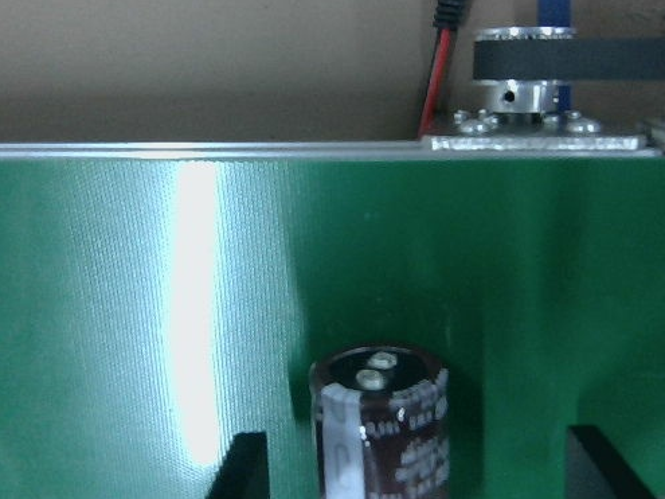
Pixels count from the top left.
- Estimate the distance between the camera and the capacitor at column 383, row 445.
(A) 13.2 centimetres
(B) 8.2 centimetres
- A
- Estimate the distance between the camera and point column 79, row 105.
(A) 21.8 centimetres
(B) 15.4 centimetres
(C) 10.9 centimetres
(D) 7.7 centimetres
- A
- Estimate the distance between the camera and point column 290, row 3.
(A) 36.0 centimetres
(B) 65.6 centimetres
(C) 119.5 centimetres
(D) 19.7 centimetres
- D
